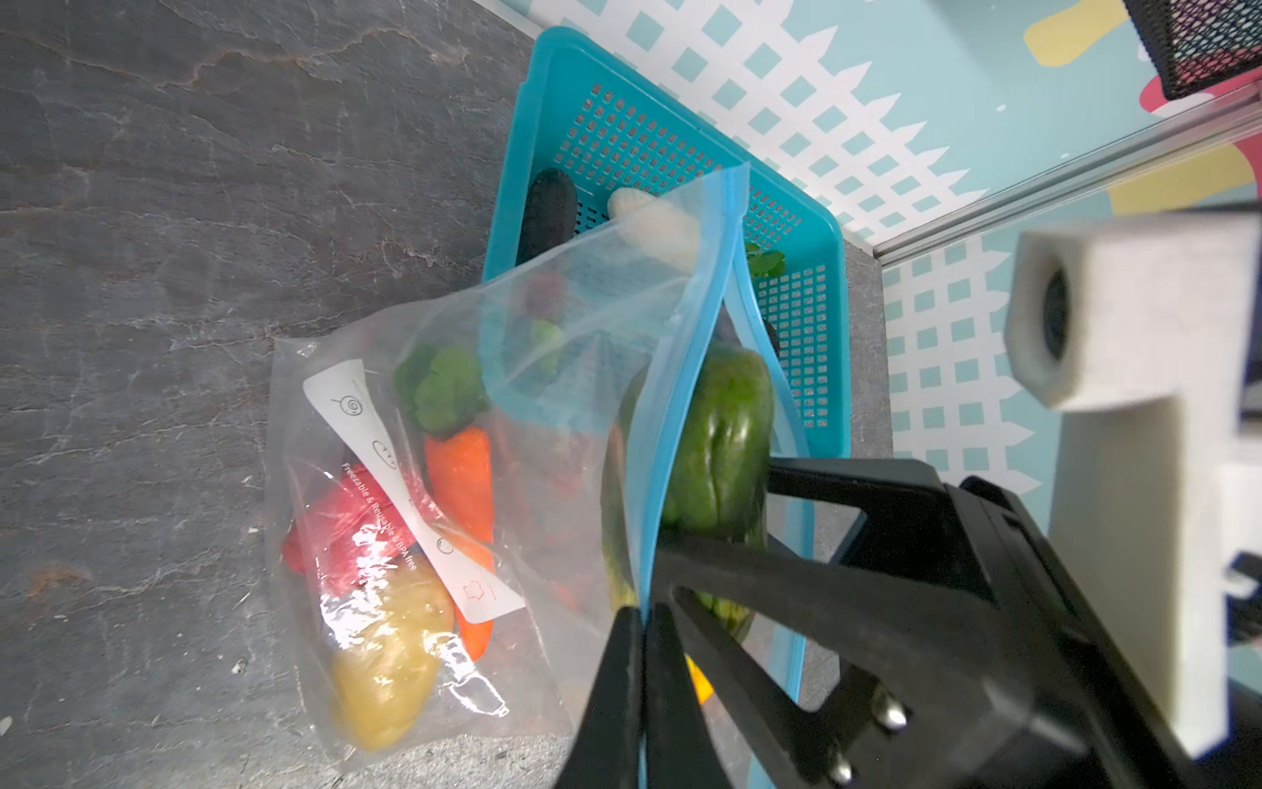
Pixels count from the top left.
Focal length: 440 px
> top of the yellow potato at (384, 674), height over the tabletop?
6.6 cm
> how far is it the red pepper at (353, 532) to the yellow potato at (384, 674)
7.4 cm
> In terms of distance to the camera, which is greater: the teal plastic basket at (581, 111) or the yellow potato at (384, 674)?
The teal plastic basket
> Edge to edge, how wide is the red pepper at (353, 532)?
5.4 cm
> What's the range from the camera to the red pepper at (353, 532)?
23.9 cm
